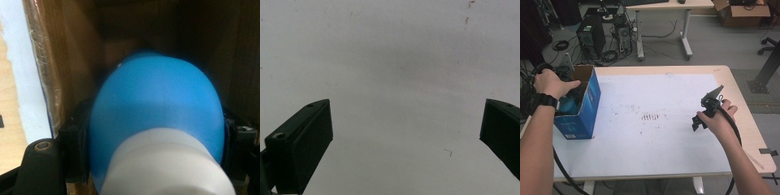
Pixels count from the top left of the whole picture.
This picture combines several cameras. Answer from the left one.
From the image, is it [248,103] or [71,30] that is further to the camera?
[71,30]

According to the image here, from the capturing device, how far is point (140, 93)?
7.1 centimetres

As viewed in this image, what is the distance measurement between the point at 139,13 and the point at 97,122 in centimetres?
18.2

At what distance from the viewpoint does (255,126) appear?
0.072 meters

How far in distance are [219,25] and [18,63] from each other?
0.800 ft

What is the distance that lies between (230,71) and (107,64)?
15.7 centimetres

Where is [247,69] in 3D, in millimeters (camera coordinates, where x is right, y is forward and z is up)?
(59, 92, 14)

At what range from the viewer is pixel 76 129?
0.070 metres

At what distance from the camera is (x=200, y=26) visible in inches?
6.02

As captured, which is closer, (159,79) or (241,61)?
(159,79)

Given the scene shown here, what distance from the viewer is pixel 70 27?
10.3 centimetres

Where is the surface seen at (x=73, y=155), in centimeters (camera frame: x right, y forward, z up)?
(-2.2, 7.2, -2.3)

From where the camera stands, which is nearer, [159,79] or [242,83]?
[159,79]

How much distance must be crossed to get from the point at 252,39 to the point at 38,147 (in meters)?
0.104

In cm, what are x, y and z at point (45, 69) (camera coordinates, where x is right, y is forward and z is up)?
(-3.6, 7.7, 1.2)

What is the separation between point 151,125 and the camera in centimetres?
6.8

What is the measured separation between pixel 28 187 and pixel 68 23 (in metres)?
0.084

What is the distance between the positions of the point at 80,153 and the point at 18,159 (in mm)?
293

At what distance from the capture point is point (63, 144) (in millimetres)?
71

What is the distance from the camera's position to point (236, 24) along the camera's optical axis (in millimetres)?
99

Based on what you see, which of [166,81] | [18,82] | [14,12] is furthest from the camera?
[18,82]

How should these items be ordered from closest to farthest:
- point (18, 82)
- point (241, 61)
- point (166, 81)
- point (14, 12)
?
point (166, 81)
point (241, 61)
point (14, 12)
point (18, 82)

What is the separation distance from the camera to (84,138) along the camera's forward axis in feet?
0.246
